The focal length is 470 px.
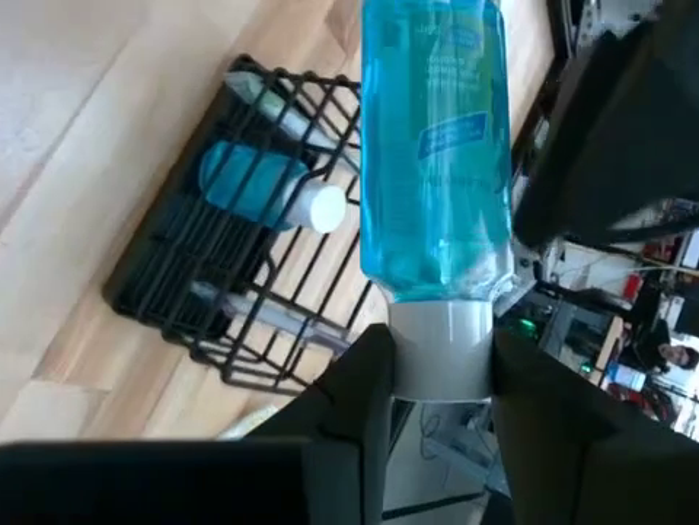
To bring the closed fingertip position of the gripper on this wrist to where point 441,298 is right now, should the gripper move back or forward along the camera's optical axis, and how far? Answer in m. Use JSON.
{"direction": "back", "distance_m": 0.019}

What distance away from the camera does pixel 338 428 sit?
6.2cm

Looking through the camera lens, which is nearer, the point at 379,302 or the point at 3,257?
the point at 3,257

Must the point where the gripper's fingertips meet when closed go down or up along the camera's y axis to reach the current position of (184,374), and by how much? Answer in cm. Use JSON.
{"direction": "down", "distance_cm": 5.3}

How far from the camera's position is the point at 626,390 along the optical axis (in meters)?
2.870

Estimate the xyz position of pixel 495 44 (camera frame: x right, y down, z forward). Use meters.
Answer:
(0.030, -0.045, 0.094)

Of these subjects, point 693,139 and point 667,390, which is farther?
point 667,390

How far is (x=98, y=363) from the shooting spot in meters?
0.267

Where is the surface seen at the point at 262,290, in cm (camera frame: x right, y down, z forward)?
(-3.8, 1.3, 21.3)

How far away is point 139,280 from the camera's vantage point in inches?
10.12

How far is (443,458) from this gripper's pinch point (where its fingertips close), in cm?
339.6

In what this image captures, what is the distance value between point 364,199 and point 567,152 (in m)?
0.067

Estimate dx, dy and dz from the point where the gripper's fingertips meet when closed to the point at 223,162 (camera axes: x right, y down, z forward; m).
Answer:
(-0.086, -0.071, 0.145)

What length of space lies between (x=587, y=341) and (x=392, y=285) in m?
3.413

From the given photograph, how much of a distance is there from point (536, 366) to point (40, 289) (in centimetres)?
23.5

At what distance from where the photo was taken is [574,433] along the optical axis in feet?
0.190

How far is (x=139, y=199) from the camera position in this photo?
0.256 meters

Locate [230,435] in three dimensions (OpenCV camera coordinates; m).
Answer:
(-0.088, 0.130, 0.365)

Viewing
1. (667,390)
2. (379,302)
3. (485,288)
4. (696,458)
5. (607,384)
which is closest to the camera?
(696,458)

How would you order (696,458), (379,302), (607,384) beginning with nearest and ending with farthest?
1. (696,458)
2. (379,302)
3. (607,384)

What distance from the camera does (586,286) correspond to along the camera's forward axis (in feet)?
11.190

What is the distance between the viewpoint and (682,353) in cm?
306.9

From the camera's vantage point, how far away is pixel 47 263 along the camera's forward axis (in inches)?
9.13

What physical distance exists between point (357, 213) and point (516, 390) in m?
0.331

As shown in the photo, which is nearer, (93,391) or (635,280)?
(93,391)

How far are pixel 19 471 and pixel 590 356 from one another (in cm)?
346.8
